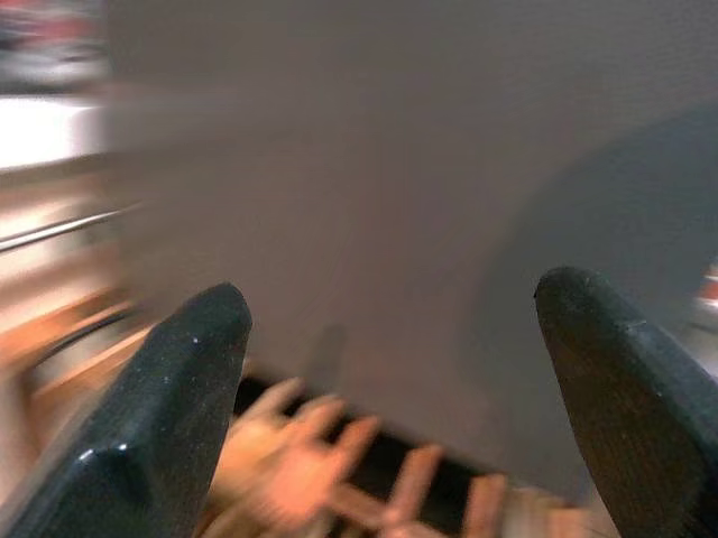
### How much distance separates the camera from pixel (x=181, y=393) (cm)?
6.3

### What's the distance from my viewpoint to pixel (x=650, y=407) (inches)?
2.5

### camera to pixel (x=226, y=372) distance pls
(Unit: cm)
8.2

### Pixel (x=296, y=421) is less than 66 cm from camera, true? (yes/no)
Yes

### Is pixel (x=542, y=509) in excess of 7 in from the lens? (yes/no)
Yes

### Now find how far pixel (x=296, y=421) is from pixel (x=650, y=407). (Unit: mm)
289

